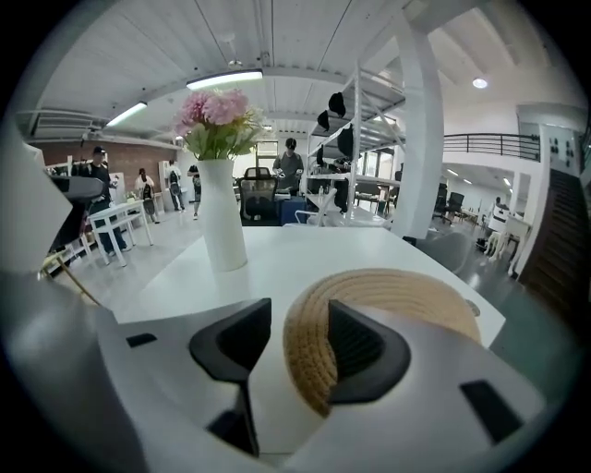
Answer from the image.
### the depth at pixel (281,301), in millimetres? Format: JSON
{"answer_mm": 227}

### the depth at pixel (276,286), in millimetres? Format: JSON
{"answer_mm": 260}

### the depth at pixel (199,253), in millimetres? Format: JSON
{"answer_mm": 345}

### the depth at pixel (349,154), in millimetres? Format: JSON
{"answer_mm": 924}

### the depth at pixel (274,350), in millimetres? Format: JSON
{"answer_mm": 146}

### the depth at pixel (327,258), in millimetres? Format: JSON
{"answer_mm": 369}

